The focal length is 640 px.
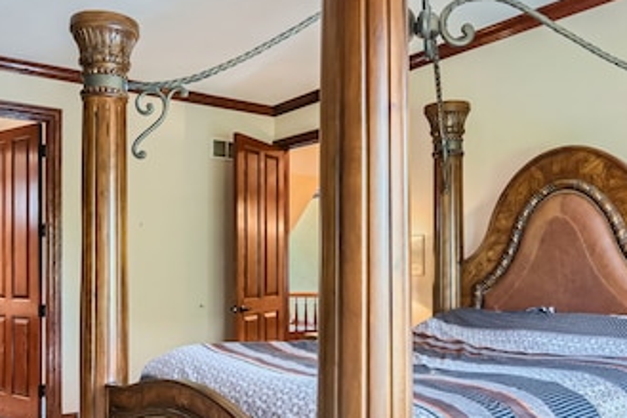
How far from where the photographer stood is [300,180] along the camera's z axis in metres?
8.80

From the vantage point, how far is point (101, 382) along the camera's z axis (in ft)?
7.41

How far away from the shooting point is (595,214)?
315cm

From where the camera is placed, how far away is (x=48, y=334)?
4413 millimetres

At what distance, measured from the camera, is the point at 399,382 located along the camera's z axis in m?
1.16

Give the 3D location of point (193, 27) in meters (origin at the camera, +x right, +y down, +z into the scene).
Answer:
(-0.71, -1.04, 3.81)

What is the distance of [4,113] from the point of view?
4.36m

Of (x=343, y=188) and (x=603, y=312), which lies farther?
(x=603, y=312)

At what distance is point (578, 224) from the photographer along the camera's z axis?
3208mm

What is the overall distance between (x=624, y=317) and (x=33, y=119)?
3883 millimetres

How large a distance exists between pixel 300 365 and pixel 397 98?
123 centimetres

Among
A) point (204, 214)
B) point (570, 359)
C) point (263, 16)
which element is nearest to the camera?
point (570, 359)

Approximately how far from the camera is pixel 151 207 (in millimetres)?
4949

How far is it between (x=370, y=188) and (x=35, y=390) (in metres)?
4.10

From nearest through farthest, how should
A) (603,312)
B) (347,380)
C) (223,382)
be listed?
(347,380)
(223,382)
(603,312)

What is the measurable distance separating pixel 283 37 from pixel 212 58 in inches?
94.7

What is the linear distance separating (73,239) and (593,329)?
135 inches

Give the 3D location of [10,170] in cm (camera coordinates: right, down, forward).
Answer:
(-232, -29, 480)

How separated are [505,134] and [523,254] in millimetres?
789

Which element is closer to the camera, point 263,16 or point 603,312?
point 603,312

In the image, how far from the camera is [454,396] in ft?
5.69

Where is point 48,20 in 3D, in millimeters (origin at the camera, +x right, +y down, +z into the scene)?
(-1520, -1071, 3688)
